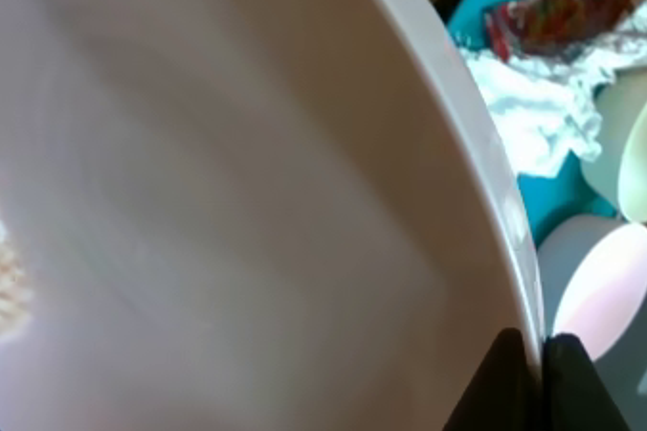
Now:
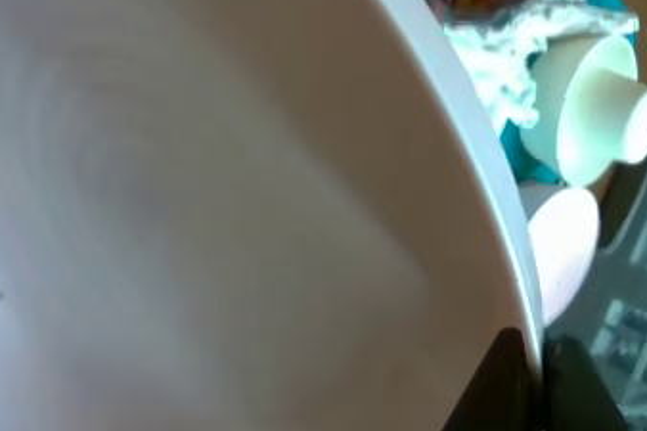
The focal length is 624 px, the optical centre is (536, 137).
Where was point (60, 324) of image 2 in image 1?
[119, 351]
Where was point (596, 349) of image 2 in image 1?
[641, 388]
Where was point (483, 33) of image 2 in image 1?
[551, 63]
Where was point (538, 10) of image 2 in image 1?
[609, 42]
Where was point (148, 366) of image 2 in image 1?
[198, 402]
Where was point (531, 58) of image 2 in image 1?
[597, 89]
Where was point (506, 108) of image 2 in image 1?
[568, 139]
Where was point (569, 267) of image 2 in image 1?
[619, 301]
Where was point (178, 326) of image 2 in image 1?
[230, 366]
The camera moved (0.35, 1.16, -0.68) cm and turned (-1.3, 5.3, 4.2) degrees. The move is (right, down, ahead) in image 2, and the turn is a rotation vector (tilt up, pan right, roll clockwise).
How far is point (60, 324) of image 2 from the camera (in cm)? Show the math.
Same point in image 1: (119, 351)
Lens distortion: too large to triangulate
Depth by eye ~ 14.6 cm
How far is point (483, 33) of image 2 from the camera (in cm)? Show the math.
Same point in image 1: (551, 63)
Lens distortion: small
Without the rotation = (551, 63) rotated by (1.3, -5.3, -4.2) degrees = (487, 50)
Disparity in y = 50 - 33 = 17 px
Pixels from centre = 50 - 137 = -87 px
Depth = (focal length * move down - pixels from centre * move ahead) / disparity = (624 * 1.16 - (-87) * (-0.68)) / 17 = (723.84 - 59.16) / 17 = 664.68 / 17 = 39.1 cm
